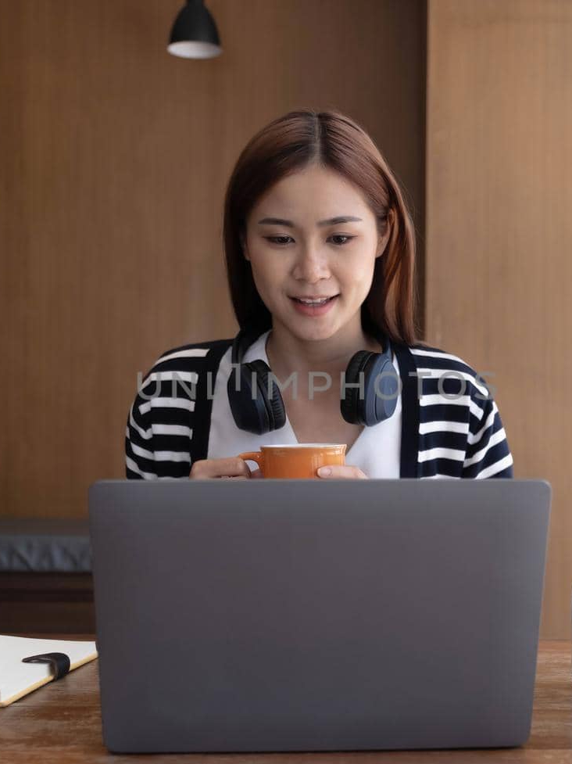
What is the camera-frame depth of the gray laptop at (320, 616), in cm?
83.3
